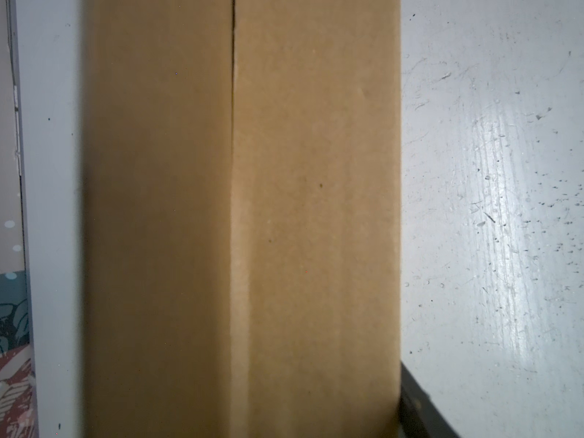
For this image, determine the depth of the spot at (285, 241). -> 66 millimetres
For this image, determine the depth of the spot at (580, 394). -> 183 millimetres
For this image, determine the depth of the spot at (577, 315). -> 184 millimetres
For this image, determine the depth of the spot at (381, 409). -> 65 millimetres
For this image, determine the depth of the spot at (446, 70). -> 206 millimetres
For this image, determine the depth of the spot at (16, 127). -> 331 millimetres
